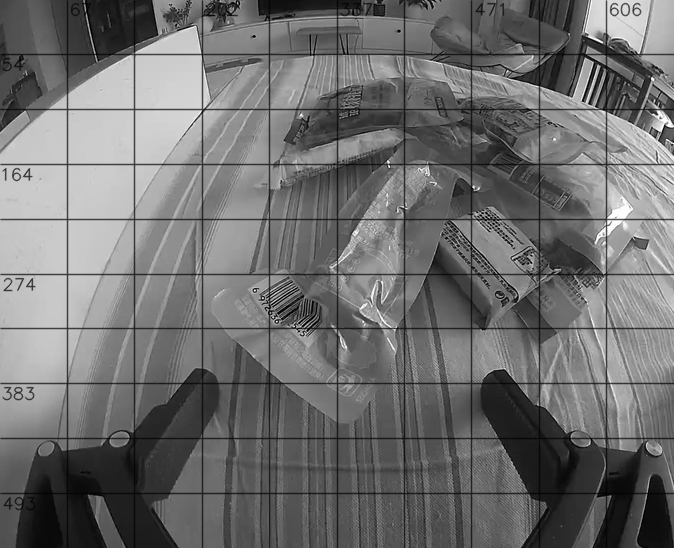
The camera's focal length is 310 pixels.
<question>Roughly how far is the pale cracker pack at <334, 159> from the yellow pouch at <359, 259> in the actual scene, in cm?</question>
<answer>Close to 8.0 centimeters.</answer>
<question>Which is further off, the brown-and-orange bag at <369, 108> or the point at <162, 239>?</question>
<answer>The brown-and-orange bag at <369, 108> is further away.</answer>
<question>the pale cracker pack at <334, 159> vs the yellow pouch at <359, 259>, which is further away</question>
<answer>The pale cracker pack is deeper.</answer>
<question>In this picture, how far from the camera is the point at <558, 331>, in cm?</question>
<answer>11.6 centimeters.</answer>
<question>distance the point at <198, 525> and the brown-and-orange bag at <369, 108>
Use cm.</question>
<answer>Around 25.1 centimeters, point to point.</answer>
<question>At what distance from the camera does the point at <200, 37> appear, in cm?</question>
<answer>188.4 centimeters.</answer>
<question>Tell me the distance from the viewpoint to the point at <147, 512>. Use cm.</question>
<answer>Roughly 3.9 centimeters.</answer>
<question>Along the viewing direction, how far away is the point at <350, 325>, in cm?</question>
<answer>Close to 10.6 centimeters.</answer>
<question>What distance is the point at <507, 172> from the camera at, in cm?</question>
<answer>About 16.7 centimeters from the camera.</answer>
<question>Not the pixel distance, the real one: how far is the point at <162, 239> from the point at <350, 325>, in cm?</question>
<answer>Around 12.8 centimeters.</answer>
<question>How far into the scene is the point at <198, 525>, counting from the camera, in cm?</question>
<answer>Roughly 7.6 centimeters.</answer>
